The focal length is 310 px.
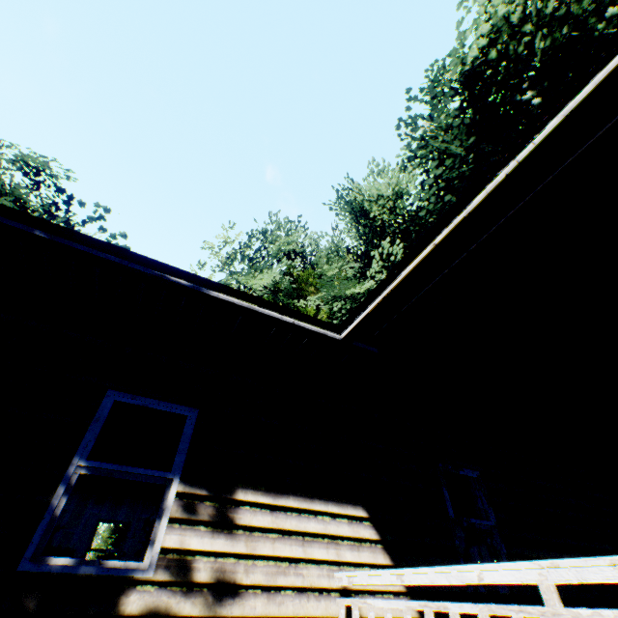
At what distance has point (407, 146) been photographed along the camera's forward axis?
13383 millimetres

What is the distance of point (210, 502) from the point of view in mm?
3369

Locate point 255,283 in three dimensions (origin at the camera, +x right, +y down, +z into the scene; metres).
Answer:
(-3.23, -1.54, 18.61)

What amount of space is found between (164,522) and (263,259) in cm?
2054

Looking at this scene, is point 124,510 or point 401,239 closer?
point 124,510

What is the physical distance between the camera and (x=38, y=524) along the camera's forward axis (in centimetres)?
268

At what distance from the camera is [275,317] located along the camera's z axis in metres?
3.77

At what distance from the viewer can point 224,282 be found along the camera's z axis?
60.2ft

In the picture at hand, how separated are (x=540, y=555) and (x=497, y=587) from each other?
1.26 meters

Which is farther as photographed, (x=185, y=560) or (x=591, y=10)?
(x=591, y=10)

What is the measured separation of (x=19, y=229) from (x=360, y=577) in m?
4.79

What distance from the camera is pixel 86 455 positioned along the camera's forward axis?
3111 millimetres

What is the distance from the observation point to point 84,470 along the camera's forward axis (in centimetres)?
307

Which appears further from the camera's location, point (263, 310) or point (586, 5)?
point (586, 5)

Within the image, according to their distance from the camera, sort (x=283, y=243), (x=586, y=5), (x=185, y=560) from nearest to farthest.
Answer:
1. (x=185, y=560)
2. (x=586, y=5)
3. (x=283, y=243)

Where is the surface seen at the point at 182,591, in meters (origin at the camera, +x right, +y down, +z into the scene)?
(-1.16, 2.61, 2.85)

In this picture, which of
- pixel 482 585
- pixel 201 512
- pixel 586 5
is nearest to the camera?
pixel 201 512

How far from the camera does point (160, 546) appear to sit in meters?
2.96

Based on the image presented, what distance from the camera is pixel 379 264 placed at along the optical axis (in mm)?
11672

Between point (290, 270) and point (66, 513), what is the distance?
44.8 feet

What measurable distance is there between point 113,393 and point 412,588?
4.31m

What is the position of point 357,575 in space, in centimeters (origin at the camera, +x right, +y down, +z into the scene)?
(50, 274, 318)

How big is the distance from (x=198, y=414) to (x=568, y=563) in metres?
3.55
